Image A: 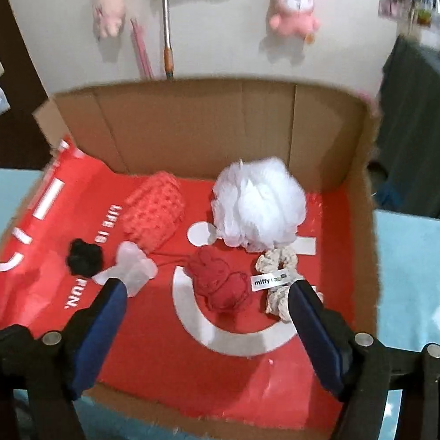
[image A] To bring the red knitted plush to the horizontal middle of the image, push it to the right.
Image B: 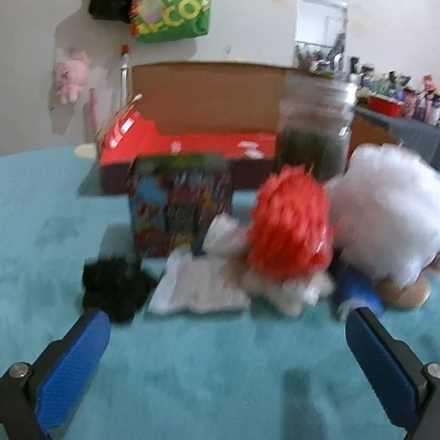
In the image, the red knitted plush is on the right.
